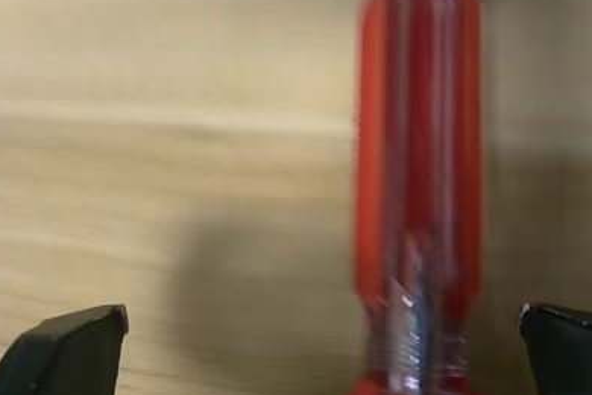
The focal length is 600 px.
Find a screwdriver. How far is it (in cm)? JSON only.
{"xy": [419, 114], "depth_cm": 10.2}
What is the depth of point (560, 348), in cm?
8.9
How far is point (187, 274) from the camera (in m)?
0.124
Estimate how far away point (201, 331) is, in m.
0.121
